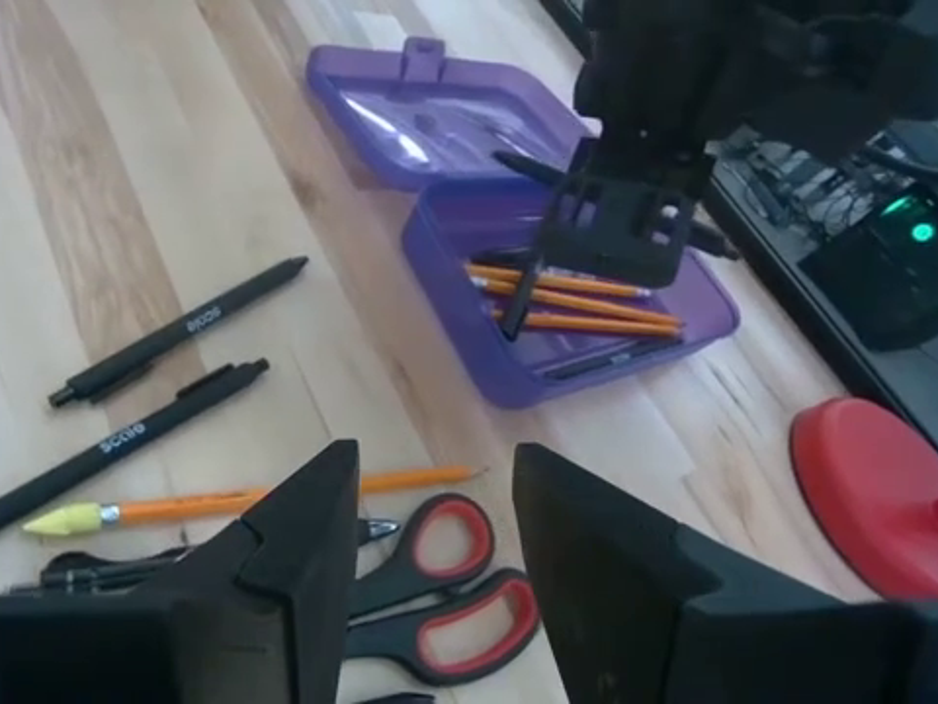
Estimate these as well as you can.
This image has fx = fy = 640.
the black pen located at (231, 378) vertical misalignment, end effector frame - Down 2.0 inches
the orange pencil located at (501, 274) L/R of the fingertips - Right
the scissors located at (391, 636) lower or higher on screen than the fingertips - Lower
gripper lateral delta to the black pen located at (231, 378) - Left 3.0 inches
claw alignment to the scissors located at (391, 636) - Left 0.3 inches / down 5.2 inches
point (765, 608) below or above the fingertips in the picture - Below
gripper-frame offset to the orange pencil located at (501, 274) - Right 2.4 inches / down 1.3 inches / forward 11.3 inches
